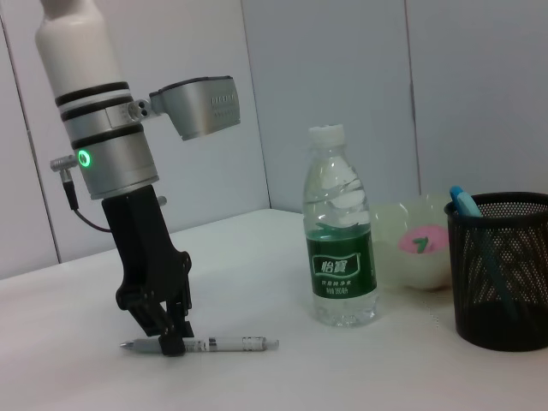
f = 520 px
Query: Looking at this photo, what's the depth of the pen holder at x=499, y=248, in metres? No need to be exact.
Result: 0.37
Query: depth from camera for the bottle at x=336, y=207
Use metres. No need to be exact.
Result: 0.44
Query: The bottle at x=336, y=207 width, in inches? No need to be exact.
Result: 2
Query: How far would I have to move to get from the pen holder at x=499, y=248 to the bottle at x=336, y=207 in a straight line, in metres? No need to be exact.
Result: 0.13
